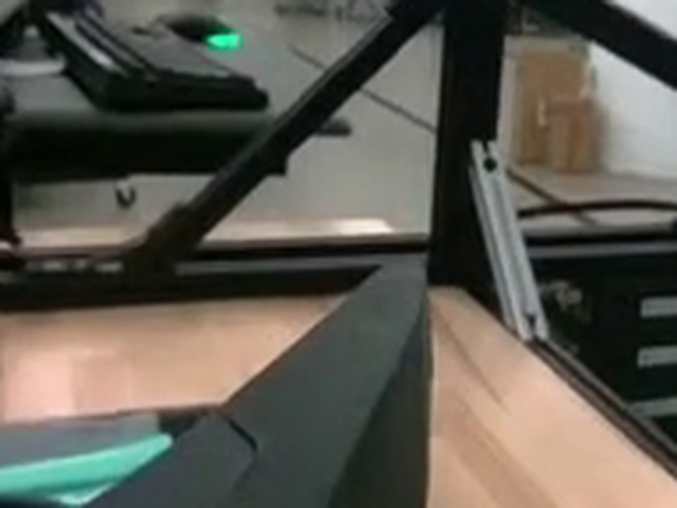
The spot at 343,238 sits 834 mm from the camera.
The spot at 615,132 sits 3858 mm from the camera.
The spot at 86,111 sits 1009 mm from the camera.
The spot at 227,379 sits 652 mm from the camera.
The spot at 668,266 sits 922 mm from the camera.
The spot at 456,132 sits 841 mm from the camera.
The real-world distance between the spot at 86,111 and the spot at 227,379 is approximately 434 mm.
